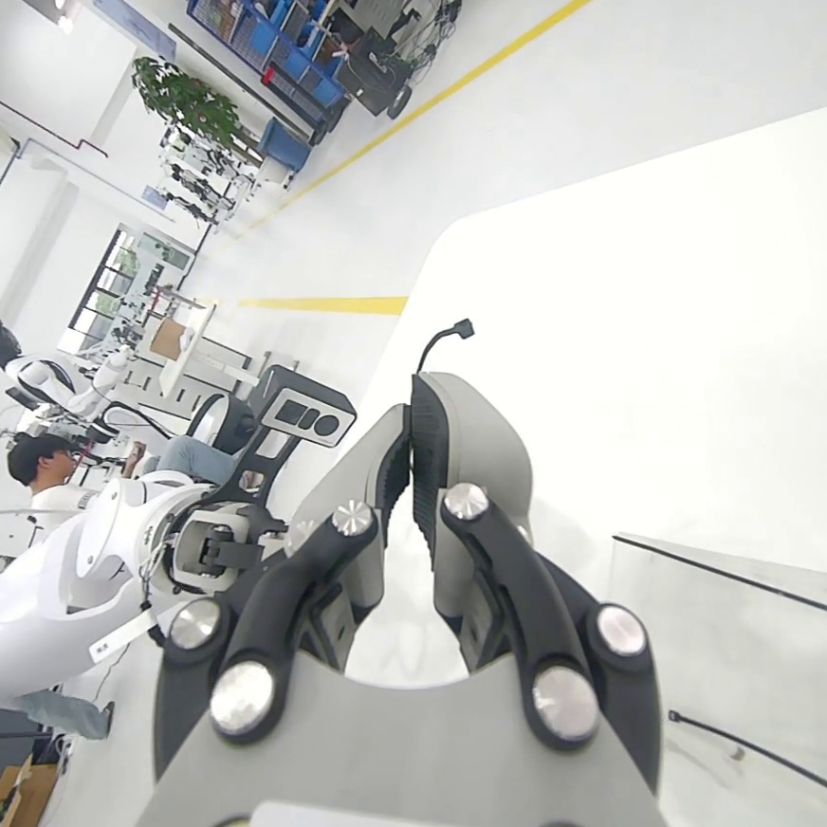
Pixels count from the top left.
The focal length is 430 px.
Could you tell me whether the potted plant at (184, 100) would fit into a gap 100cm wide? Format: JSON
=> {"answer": true}
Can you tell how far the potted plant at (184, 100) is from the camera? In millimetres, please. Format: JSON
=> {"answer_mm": 4387}
